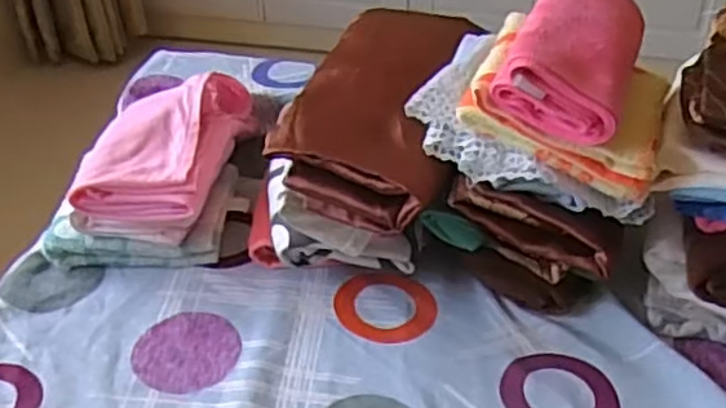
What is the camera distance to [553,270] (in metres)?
0.688

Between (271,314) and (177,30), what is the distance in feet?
4.243

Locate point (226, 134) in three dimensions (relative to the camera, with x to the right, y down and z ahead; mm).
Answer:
(-141, -72, 822)

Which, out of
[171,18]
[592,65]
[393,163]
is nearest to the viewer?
[592,65]

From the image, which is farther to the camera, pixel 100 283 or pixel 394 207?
pixel 100 283

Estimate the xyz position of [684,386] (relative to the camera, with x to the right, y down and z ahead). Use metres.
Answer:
(0.262, 0.149, 0.638)

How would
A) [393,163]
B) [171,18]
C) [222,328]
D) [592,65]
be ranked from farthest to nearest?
[171,18], [222,328], [393,163], [592,65]

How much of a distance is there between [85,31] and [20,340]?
123.3 cm

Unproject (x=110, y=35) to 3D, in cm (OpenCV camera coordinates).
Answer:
(-57.9, -38.7, 182.1)

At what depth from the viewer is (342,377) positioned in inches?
26.43

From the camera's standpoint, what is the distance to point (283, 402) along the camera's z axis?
65.3cm

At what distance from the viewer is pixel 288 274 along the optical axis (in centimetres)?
76.8

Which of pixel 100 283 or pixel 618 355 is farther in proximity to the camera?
pixel 100 283

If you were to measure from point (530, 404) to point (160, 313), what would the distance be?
1.131 feet

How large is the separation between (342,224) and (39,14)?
138.2 cm

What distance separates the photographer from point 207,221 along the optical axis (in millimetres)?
781

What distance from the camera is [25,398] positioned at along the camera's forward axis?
2.185 feet

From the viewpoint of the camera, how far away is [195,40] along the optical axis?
1884mm

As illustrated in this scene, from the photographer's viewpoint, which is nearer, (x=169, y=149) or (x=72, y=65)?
(x=169, y=149)

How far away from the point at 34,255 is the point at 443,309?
0.405 metres

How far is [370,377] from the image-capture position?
2.201 ft

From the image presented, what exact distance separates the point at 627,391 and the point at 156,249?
17.90 inches

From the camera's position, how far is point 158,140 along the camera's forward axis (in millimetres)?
772
